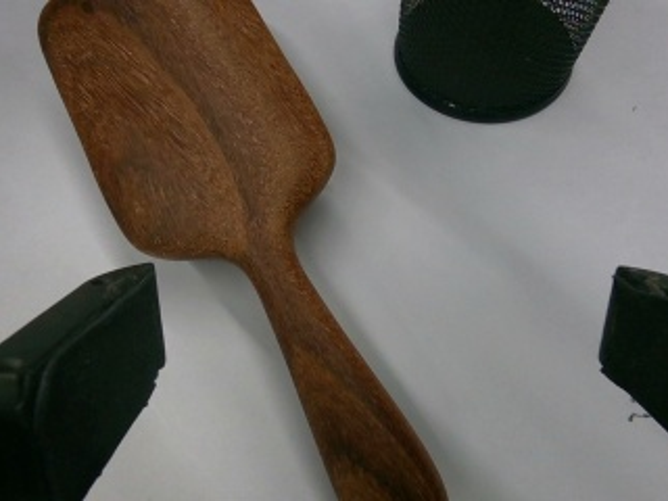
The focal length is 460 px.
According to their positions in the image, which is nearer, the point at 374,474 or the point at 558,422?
the point at 374,474

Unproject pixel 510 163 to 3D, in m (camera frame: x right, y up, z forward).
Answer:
(0.075, 0.037, 0.191)

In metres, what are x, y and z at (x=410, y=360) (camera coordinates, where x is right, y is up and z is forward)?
(0.027, -0.039, 0.161)

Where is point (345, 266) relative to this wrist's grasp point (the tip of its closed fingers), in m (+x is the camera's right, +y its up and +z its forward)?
(-0.006, 0.000, 0.065)

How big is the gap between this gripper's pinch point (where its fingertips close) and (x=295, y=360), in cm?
4.4

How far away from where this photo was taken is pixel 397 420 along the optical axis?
0.13 meters

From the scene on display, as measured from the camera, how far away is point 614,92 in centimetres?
20.1

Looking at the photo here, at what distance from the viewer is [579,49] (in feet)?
0.59

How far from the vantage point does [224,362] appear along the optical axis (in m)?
0.17

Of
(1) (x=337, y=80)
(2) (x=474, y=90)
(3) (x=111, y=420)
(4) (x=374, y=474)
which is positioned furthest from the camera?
(1) (x=337, y=80)

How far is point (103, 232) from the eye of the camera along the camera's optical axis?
19.0cm

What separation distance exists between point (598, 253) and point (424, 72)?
0.10 m

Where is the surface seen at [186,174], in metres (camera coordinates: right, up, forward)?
(-0.048, 0.025, 0.150)

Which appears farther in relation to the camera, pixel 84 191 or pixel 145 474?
pixel 84 191

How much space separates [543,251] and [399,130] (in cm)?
8.0

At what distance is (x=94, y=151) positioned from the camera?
0.520ft

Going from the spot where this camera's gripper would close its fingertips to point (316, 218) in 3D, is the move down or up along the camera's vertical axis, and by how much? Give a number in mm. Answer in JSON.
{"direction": "up", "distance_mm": 20}

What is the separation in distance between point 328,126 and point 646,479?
0.574 ft

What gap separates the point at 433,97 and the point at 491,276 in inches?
3.34

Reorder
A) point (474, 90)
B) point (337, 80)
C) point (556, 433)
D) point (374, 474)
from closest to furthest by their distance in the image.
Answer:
point (374, 474), point (556, 433), point (474, 90), point (337, 80)

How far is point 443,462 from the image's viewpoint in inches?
5.79

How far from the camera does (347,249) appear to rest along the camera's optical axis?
0.18 m

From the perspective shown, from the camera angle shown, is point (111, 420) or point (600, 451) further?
point (600, 451)

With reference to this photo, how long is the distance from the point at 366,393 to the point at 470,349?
0.05 metres

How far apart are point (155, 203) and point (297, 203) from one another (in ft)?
0.15

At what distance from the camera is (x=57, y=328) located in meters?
0.06

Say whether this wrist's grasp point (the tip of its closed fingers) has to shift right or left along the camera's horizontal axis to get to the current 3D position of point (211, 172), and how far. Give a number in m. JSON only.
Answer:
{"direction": "left", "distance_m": 0.050}
